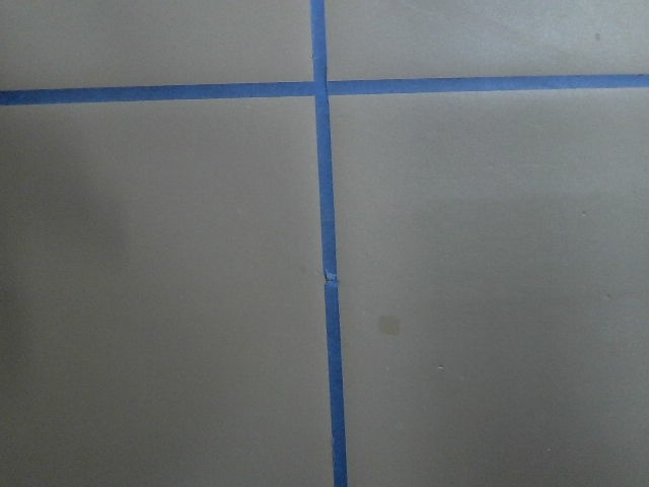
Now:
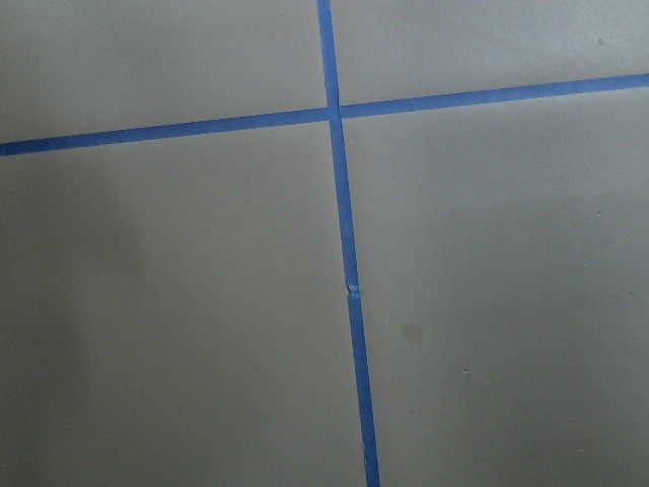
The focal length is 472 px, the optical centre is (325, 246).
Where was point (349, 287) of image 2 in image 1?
[326, 275]
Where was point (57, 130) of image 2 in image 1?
[10, 83]
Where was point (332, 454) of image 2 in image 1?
[298, 447]
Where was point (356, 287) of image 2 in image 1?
[334, 275]
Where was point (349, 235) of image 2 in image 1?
[329, 220]
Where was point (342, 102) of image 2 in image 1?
[329, 78]
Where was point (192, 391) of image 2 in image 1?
[151, 378]
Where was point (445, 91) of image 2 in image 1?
[439, 75]
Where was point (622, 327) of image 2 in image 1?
[597, 328]
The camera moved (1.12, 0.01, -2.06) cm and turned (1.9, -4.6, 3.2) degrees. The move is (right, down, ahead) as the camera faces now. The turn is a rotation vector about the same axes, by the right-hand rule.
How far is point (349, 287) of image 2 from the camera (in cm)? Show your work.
In image 1: (326, 275)
Lens distortion: small
With the camera's turn undone = (326, 275) rotated by (-1.9, 4.6, -3.2) degrees = (366, 290)
Disparity in x = 366 − 349 = 17 px
Pixels from centre = 366 − 325 = 41 px
Depth = (focal length × move right − pixels from centre × move ahead) / disparity = (472 × 1.12 − 41 × (-2.06)) / 17 = (528.64 − (-84.46)) / 17 = 613.1 / 17 = 36.1 cm
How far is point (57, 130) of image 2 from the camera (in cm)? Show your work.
In image 1: (10, 83)
Lens distortion: small
With the camera's turn undone = (10, 83) rotated by (-1.9, 4.6, -3.2) degrees = (57, 123)
Disparity in y = 123 − 130 = -7 px, too small to triangulate
Depth by eye ≈ 36.0 cm
